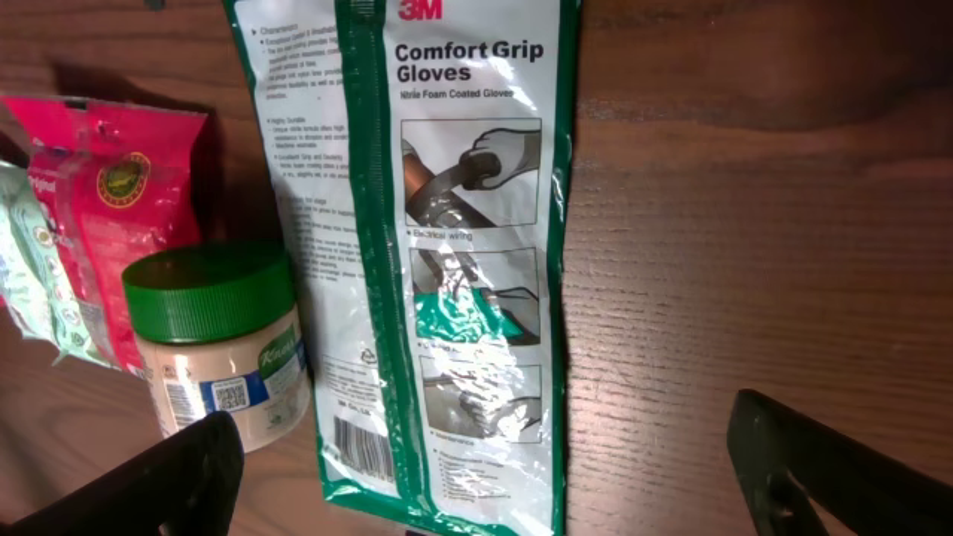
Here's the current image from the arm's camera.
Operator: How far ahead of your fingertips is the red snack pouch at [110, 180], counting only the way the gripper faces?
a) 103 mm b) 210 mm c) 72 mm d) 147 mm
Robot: d) 147 mm
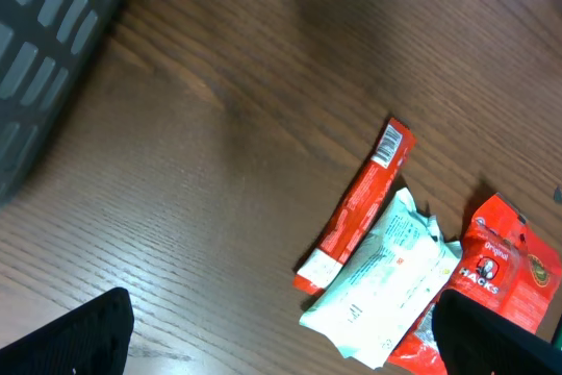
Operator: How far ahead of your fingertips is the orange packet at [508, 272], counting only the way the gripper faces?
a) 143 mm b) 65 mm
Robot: a) 143 mm
